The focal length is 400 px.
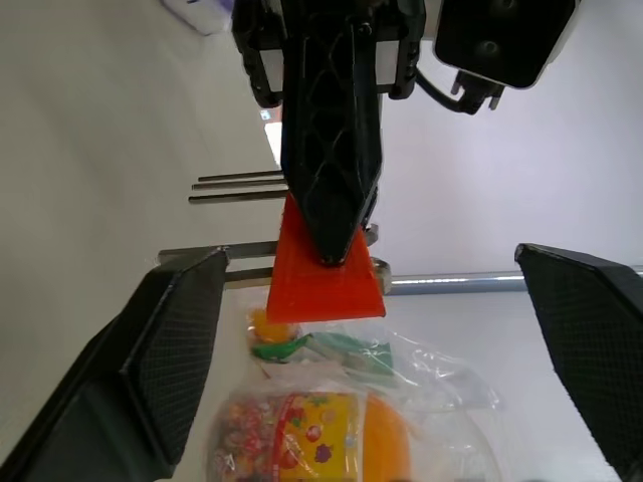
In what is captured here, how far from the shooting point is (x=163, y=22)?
0.420m

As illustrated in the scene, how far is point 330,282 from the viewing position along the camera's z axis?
0.110 m

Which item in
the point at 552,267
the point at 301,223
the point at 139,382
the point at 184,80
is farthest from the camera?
the point at 184,80

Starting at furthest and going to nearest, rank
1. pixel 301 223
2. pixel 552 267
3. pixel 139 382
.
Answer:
pixel 301 223 → pixel 552 267 → pixel 139 382

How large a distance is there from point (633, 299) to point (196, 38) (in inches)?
21.04

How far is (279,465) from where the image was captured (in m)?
0.456

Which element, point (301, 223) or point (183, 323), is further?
point (301, 223)

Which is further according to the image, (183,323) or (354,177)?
(354,177)

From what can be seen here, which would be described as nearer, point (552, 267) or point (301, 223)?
point (552, 267)

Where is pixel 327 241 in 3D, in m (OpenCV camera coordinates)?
(0.003, 0.000, 0.113)

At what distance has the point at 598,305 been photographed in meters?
0.073

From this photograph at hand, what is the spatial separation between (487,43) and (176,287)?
0.143 meters

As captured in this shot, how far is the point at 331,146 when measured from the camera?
0.357ft

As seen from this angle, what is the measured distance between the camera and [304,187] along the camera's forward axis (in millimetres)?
112

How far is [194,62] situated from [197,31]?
0.044 m

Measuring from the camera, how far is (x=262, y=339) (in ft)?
1.968

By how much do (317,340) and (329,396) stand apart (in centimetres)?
9.0

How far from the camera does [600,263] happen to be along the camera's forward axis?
0.079 metres

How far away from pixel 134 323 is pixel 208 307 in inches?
0.95

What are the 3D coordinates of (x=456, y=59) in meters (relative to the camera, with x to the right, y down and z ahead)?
(0.056, -0.072, 0.156)

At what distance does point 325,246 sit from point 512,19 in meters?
0.106

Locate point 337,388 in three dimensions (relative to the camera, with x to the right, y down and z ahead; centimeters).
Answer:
(2.8, 19.9, 53.1)

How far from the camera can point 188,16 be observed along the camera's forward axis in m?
0.434
